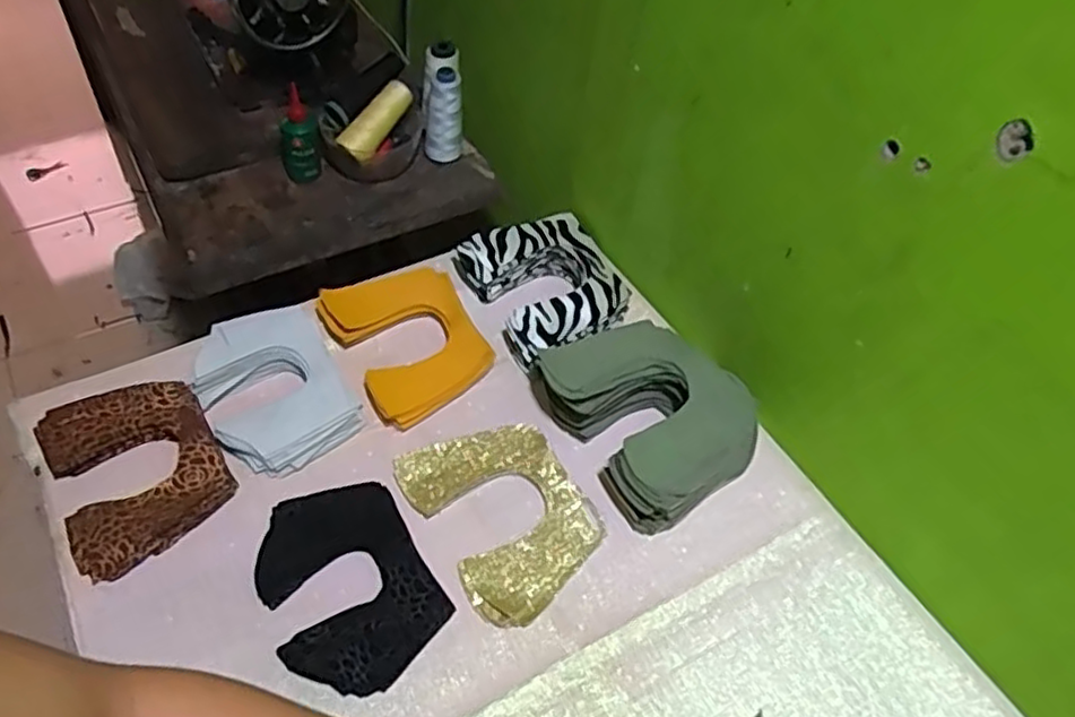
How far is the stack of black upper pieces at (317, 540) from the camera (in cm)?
58.8
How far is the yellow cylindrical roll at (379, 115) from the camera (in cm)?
88.6
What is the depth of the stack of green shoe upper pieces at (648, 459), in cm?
66.6
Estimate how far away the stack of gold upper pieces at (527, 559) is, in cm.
63.5
